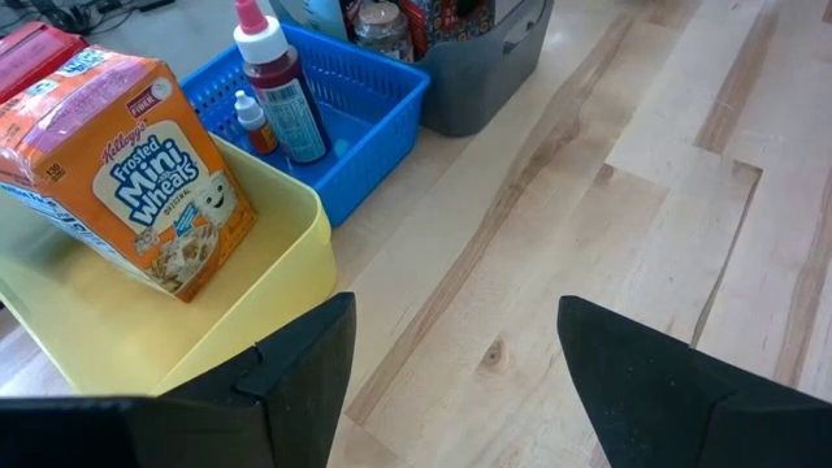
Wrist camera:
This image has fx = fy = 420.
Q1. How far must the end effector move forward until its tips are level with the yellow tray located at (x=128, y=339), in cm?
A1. It's 11.4 centimeters.

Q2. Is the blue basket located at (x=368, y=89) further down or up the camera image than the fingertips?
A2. In the camera image, the blue basket located at (x=368, y=89) appears further up.

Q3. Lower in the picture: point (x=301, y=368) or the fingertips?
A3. Point (x=301, y=368) is lower in the picture.

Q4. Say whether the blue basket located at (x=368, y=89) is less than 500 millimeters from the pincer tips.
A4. Yes

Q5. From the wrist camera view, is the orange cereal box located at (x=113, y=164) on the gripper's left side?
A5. Yes

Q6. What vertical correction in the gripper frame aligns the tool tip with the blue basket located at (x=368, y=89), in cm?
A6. The up/down offset of the blue basket located at (x=368, y=89) from the tool axis, in the end effector's frame, is 5.3 centimeters up.

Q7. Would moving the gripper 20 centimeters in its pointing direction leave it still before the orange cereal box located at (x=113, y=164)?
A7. No

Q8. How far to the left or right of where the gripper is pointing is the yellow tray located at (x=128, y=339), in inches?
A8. Roughly 7.2 inches to the left for the yellow tray located at (x=128, y=339).

